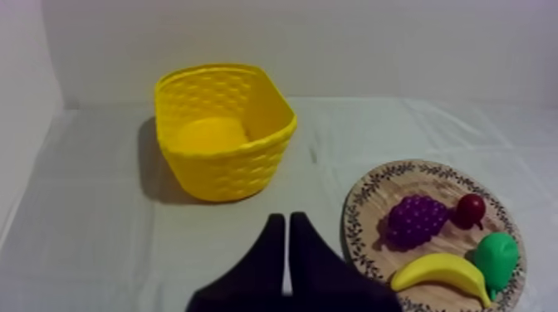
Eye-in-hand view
Looking at the picture, what's the actual width of the yellow basket at column 204, row 92?
roughly 0.179 meters
please estimate depth for the yellow basket at column 204, row 92
roughly 0.571 meters
Please tell me the depth of the small red fruit at column 472, row 208 as seen from the camera.
roughly 0.436 meters
